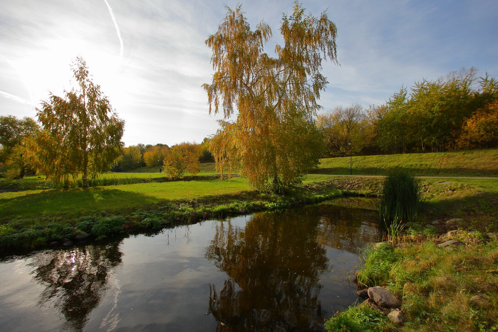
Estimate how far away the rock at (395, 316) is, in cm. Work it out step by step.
Endpoints: (387, 316), (404, 317)
Physical size ≈ 28.9 cm
Size in pixels = √((404 - 387)² + (317 - 316)²) = 17 px
Focal length ≈ 230 px
Depth = focal length × physical size / size in pixels = 230 × 28.9 / 17 = 391.0 cm
